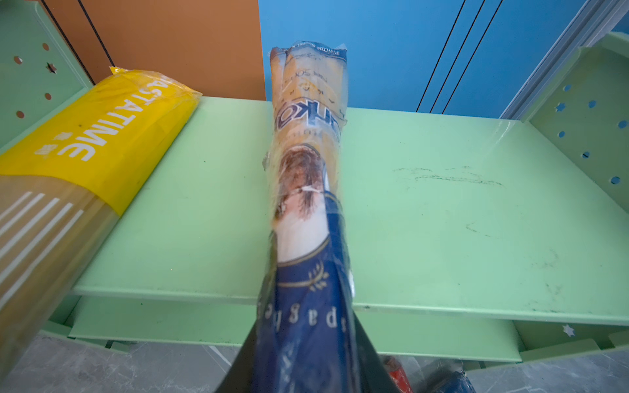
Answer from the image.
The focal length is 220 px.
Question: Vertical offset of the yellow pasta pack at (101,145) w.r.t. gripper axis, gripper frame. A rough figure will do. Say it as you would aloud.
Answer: five centimetres up

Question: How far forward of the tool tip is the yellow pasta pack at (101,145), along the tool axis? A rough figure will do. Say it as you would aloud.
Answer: eight centimetres

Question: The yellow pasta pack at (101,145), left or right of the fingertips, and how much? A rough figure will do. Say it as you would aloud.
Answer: thirteen centimetres to the left

